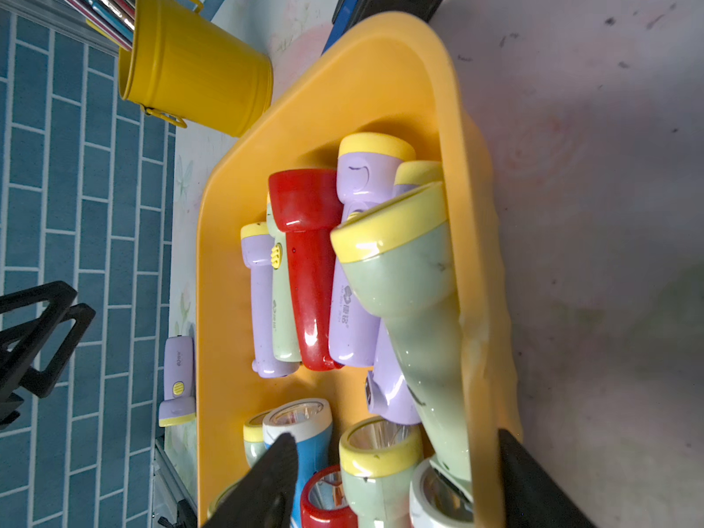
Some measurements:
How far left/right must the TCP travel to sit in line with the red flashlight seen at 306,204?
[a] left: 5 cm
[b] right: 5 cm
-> a
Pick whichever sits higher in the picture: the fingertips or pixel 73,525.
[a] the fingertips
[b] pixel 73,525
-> a
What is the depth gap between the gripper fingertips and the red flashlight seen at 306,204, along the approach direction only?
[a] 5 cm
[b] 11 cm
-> b
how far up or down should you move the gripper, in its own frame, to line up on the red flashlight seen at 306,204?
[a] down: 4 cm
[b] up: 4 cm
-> b
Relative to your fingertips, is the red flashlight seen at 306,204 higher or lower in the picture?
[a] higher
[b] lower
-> a
